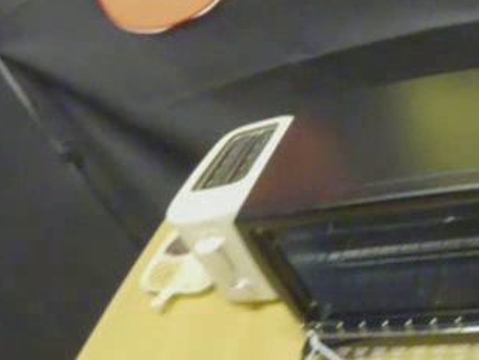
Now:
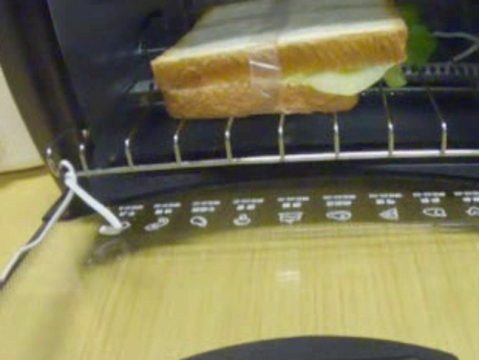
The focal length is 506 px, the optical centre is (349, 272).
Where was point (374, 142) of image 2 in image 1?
[464, 310]
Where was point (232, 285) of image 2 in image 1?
out of view
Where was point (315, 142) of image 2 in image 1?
[434, 311]
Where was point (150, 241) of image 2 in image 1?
[355, 357]
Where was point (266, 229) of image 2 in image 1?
[413, 352]
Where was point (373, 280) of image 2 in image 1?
out of view
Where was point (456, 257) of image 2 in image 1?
out of view
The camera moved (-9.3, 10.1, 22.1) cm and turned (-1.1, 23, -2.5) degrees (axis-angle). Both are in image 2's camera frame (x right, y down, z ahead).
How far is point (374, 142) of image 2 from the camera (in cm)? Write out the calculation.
Same point in image 1: (464, 310)
Lens distortion: too large to triangulate
Estimated depth ≈ 23.1 cm
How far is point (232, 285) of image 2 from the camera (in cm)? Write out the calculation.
Same point in image 1: out of view, so can't triangulate
Estimated depth ≈ 21.5 cm
